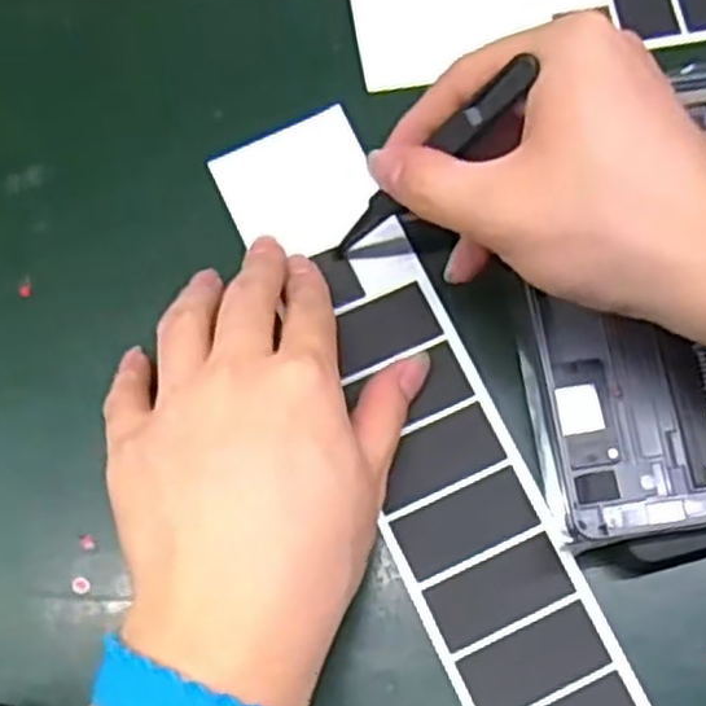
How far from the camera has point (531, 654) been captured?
11.83 inches

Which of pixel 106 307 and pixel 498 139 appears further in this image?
pixel 106 307

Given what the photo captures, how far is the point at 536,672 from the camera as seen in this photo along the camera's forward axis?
0.298 metres

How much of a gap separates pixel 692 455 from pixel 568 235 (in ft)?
0.306

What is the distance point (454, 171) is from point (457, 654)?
161 millimetres

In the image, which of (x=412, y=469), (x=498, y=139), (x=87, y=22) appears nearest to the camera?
(x=498, y=139)

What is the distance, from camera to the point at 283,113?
38.4cm

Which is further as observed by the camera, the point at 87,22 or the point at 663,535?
the point at 87,22

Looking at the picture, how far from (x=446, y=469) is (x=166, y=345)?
4.23 inches

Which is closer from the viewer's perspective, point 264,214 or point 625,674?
point 625,674

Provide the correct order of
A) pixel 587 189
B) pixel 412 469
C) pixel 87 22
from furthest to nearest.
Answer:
pixel 87 22
pixel 412 469
pixel 587 189

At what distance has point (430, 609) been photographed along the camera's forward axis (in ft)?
1.009

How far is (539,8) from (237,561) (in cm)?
26.8

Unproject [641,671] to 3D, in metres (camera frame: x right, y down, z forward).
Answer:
(0.099, 0.110, 0.294)

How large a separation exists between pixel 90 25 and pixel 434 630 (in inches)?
11.32

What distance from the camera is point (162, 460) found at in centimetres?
27.4

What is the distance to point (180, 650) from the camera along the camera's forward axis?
0.245 metres

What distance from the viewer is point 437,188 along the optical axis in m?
0.284

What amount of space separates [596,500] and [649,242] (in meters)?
0.089

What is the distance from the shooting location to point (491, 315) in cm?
33.7

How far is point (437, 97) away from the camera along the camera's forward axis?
0.298 metres

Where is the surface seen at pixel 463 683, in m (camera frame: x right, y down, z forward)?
(0.038, 0.113, 0.297)

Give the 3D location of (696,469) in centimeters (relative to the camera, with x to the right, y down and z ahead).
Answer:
(11.7, 3.9, 29.6)
